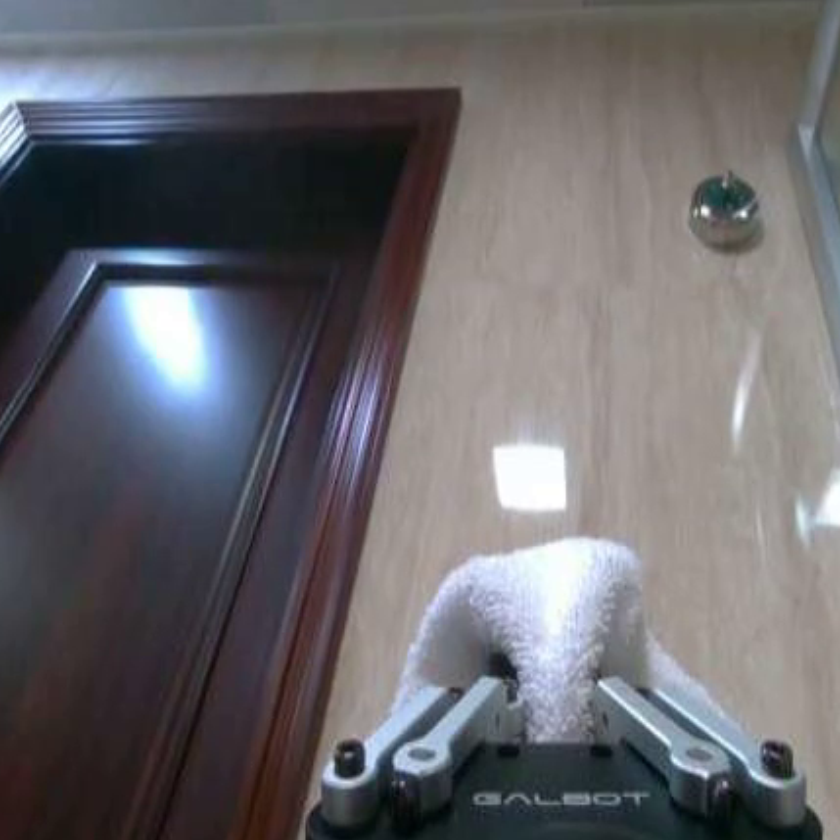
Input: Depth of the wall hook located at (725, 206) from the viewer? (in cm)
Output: Looks like 83.3 centimetres.
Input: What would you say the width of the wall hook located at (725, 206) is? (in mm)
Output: 94 millimetres
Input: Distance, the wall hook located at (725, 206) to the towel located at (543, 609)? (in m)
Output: I'd say 0.748 metres.
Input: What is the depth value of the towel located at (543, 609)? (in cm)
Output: Its depth is about 20.3 centimetres.
